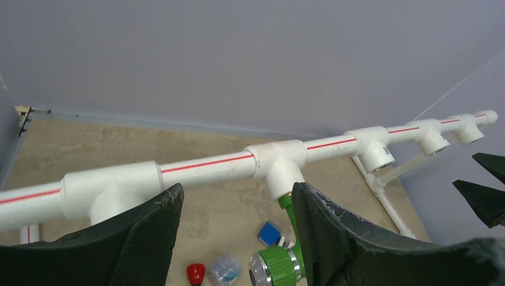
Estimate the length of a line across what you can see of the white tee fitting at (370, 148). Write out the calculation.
True size ≈ 5.7 cm
Endpoints: (365, 128), (377, 170)
Size in pixels = √((377 − 365)² + (170 − 128)²) = 44 px
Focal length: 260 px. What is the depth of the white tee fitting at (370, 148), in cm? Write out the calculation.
Distance from the camera = focal length × true size / size in pixels = 260 × 5.7 / 44 = 33.7 cm
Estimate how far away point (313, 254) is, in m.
0.113
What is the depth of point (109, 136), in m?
0.627
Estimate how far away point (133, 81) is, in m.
0.586
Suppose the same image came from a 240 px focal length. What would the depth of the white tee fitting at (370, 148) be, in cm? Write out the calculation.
Distance from the camera = focal length × true size / size in pixels = 240 × 5.7 / 44 = 31.1 cm
